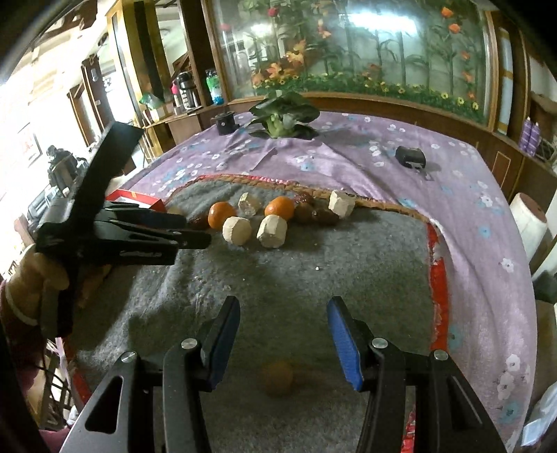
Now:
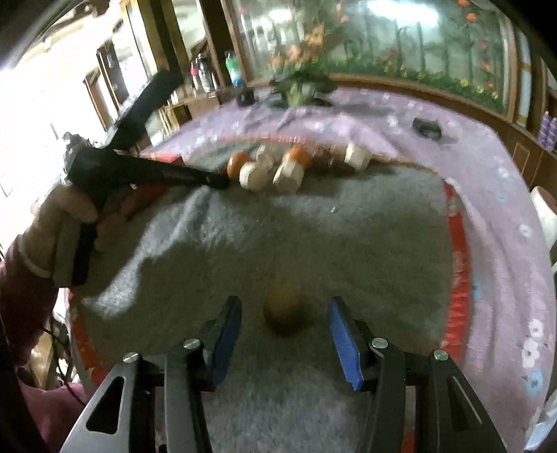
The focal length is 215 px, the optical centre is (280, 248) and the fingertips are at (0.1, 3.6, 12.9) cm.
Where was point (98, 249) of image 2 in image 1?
[80, 305]
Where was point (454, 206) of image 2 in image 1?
[436, 253]
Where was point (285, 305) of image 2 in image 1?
[277, 375]
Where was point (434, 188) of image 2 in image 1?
[418, 235]
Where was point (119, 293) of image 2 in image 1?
[114, 348]
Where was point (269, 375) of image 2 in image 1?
[267, 430]
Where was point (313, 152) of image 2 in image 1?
[296, 200]
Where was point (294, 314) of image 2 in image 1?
[285, 382]
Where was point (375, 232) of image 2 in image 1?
[361, 291]
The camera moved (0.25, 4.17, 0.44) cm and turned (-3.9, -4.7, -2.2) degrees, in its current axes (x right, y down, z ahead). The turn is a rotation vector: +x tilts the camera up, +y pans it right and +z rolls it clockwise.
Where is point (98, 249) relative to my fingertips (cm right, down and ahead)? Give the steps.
In image 1: (80, 305)
Lens distortion: too large to triangulate
Estimated depth ≈ 14.9 cm
Right of the camera ≈ -17.3 cm
Down from the camera ≈ 0.1 cm
From the fingertips = (right, down, depth) - fingertips = (-17.3, 0.1, 14.9) - (0.1, 3.6, 12.9) = (-17.4, -3.5, 2.0) cm
Would closing now pinch that exact spot? no
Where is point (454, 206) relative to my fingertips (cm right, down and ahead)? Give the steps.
In image 1: (436, 253)
Lens distortion: too large to triangulate
Estimated depth ≈ 15.8 cm
Right of the camera ≈ 17.1 cm
Down from the camera ≈ -4.1 cm
From the fingertips = (right, down, depth) - fingertips = (17.1, -4.1, 15.8) - (0.1, 3.6, 12.9) = (17.0, -7.7, 2.9) cm
Would closing now pinch that exact spot? no
